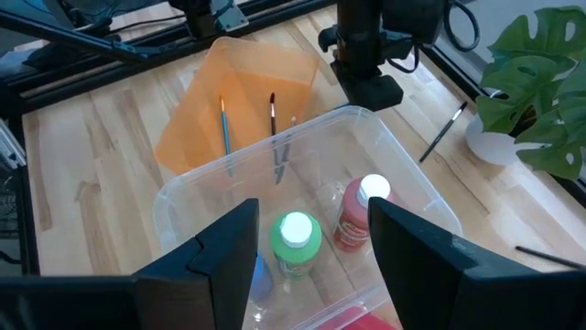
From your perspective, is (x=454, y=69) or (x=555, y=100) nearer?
(x=555, y=100)

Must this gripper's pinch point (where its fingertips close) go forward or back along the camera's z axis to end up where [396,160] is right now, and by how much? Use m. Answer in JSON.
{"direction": "forward", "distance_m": 0.205}

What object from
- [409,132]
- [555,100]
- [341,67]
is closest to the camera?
[555,100]

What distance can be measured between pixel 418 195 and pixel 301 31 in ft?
1.505

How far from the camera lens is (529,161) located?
13.26 inches

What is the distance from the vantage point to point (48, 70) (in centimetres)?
54.7

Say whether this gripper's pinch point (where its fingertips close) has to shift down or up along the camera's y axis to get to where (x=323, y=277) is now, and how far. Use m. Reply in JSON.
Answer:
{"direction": "down", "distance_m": 0.134}

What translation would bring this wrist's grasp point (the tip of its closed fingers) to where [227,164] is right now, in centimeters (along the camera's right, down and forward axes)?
(-7.8, -1.6, 20.4)

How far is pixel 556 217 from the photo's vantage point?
430mm

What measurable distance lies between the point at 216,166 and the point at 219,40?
0.303 metres

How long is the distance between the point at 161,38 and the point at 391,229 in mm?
645

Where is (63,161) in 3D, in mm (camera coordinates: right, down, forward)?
(-371, -1, 479)

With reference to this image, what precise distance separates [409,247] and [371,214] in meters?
0.028

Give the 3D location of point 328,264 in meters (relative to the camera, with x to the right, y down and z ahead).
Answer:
(0.049, 0.138, 0.402)

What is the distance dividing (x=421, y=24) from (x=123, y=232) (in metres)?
0.477

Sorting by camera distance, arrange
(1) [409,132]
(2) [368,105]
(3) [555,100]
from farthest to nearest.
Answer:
(1) [409,132]
(2) [368,105]
(3) [555,100]

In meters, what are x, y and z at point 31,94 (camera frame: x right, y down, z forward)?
(-0.469, -0.122, 0.531)

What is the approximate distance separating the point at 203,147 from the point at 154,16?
0.363 m

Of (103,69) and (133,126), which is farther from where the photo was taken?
(103,69)

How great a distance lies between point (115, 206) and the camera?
17.44 inches

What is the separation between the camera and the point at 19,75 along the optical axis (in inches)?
21.23

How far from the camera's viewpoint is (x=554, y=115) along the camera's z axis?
29.6cm

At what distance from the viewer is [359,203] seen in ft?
0.957

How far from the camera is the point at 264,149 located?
32.6 centimetres

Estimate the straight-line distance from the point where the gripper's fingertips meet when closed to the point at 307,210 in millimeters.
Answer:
334

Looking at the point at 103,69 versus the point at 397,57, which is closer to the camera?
the point at 397,57

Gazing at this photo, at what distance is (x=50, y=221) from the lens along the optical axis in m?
0.432
